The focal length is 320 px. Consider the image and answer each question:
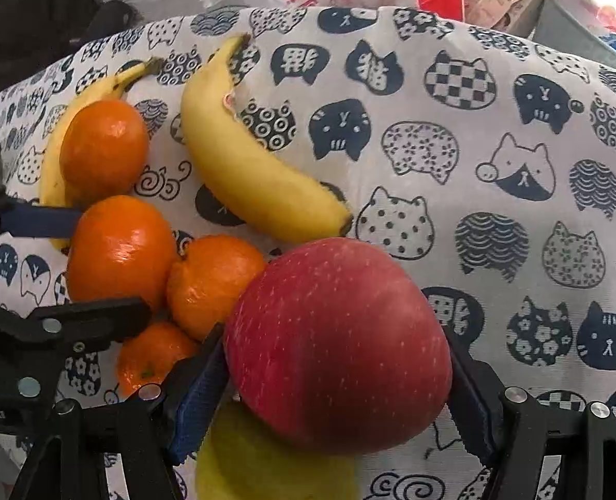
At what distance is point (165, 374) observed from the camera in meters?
0.115

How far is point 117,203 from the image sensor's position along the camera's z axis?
133 mm

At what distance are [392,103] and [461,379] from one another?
0.145 meters

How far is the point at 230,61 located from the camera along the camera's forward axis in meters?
0.181

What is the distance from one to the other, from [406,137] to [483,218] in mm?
60

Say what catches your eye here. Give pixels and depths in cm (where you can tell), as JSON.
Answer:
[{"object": "red apple", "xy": [342, 342], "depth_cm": 7.9}, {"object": "yellow-green pear", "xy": [280, 498]}]

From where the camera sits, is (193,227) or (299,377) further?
(193,227)

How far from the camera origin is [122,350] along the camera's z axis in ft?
0.400

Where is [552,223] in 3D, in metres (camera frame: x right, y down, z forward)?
(0.131, -0.014, 0.134)

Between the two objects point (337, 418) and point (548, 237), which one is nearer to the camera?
point (337, 418)

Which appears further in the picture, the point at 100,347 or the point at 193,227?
the point at 193,227

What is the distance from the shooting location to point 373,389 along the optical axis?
2.97 inches

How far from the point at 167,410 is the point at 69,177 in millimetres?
158

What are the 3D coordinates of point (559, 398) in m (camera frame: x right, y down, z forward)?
(0.126, 0.077, 0.111)

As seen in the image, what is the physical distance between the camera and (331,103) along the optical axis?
0.540ft

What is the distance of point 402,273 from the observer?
0.094 meters

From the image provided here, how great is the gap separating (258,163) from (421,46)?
0.117 meters

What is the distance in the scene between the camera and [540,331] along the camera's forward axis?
12.4 centimetres
